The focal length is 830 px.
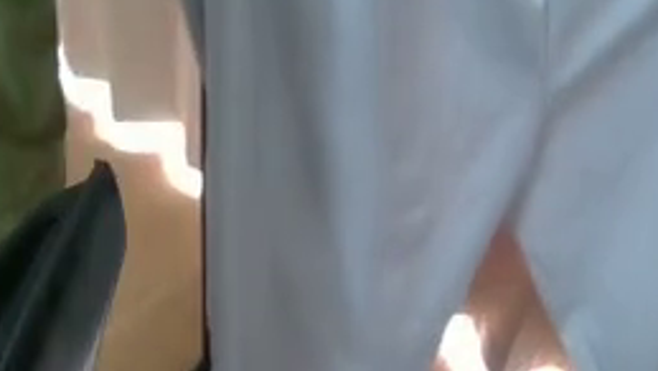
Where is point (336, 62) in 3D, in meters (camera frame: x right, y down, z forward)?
(0.006, -0.076, 0.520)

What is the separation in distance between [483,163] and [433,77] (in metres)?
0.104

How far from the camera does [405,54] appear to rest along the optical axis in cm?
53.1

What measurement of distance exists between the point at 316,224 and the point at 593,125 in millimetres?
224

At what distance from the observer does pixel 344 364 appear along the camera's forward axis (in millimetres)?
766

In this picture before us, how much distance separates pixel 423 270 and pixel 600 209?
15.7 centimetres

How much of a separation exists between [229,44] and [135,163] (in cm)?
94.2

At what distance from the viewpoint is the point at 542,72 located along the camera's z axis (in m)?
0.571

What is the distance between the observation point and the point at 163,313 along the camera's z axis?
3.988 feet

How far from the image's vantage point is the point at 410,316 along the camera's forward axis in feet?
2.392

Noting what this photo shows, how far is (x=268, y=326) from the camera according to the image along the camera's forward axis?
27.97 inches

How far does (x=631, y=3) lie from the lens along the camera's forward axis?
1.766 feet

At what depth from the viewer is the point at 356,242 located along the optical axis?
2.122 ft

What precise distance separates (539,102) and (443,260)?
0.547 feet

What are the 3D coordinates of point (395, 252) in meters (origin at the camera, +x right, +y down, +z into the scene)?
(0.056, 0.056, 0.669)

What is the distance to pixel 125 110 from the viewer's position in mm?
1336

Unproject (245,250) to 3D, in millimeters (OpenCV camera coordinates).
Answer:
(-63, 51, 639)
